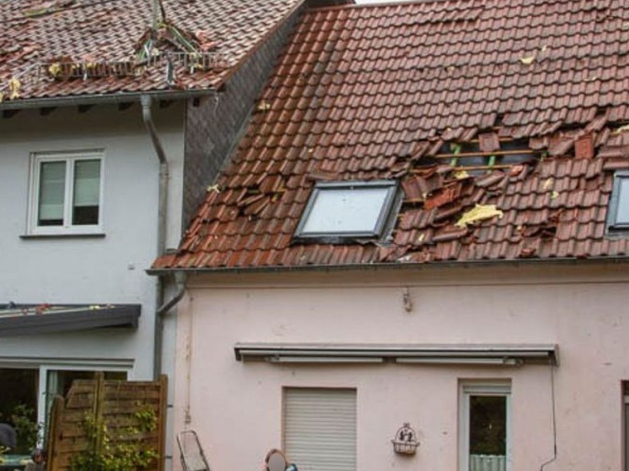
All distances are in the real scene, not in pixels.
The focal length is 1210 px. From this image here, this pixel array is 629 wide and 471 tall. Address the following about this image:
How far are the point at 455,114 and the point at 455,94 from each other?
21.6 inches

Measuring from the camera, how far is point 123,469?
14.1 metres

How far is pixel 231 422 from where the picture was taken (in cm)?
1547

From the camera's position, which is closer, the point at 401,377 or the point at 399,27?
the point at 401,377

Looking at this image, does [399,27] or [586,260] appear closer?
[586,260]

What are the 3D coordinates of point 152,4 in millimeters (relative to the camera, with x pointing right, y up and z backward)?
(-2756, 3927, -20403)

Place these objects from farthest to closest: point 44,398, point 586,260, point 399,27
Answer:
point 399,27 → point 44,398 → point 586,260

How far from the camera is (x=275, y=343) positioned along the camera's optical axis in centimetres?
1532

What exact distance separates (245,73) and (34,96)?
134 inches

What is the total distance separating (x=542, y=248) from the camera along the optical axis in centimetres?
1400

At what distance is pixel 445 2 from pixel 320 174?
505 cm

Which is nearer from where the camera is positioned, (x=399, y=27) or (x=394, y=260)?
(x=394, y=260)

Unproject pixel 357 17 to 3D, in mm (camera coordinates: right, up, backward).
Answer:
(711, 3631, -20178)

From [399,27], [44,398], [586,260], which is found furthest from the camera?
[399,27]

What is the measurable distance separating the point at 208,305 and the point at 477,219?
366 centimetres

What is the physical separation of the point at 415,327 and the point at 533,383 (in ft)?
5.11

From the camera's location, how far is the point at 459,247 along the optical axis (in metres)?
14.4

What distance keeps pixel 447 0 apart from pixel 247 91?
12.9ft

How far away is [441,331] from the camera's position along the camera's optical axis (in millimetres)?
14627

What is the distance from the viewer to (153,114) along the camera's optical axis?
644 inches

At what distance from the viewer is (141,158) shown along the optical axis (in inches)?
647

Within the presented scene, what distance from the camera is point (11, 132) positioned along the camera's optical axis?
56.2 feet

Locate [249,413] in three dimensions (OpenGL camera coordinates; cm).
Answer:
(-83, -229, -1541)
